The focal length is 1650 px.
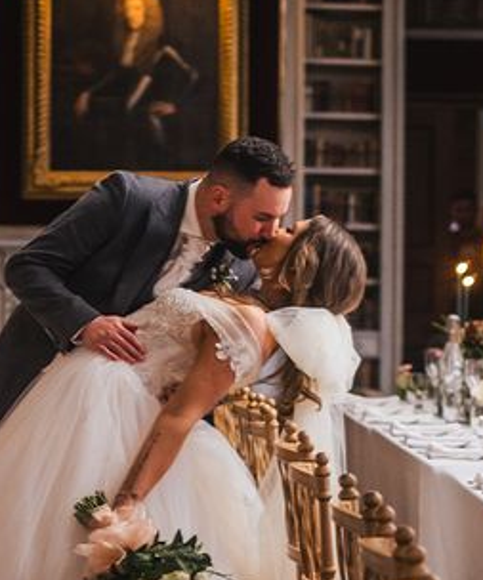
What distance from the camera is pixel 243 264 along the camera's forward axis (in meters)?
4.66

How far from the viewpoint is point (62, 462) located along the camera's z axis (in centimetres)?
387

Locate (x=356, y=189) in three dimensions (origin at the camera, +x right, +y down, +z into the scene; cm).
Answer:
(70, -61, 1024)

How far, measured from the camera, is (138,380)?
3.98 metres

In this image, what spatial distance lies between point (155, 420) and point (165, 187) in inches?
32.1

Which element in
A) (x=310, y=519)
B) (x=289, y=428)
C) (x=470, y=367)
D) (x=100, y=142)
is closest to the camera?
(x=310, y=519)

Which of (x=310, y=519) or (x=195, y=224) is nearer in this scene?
(x=310, y=519)

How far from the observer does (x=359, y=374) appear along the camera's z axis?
398 inches

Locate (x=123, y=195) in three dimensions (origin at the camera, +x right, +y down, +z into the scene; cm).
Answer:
(-32, -25, 441)

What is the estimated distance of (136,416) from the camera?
392cm

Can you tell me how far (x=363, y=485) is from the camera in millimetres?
6450

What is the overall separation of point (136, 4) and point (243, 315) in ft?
21.3

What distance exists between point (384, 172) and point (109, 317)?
6.19 metres

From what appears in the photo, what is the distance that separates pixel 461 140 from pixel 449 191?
413mm

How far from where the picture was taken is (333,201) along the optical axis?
10203 millimetres

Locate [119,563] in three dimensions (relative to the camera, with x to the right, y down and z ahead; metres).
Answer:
(-0.28, 0.62, 3.70)

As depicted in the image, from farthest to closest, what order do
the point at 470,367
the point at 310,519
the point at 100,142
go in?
the point at 100,142 > the point at 470,367 > the point at 310,519

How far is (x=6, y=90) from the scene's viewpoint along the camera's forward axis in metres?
10.1

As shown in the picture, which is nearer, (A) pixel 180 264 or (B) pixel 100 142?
(A) pixel 180 264

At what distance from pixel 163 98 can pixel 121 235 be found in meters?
5.75

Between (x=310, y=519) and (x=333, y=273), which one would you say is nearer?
(x=310, y=519)

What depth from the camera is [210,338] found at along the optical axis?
385 cm

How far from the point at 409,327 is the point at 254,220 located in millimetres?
8394
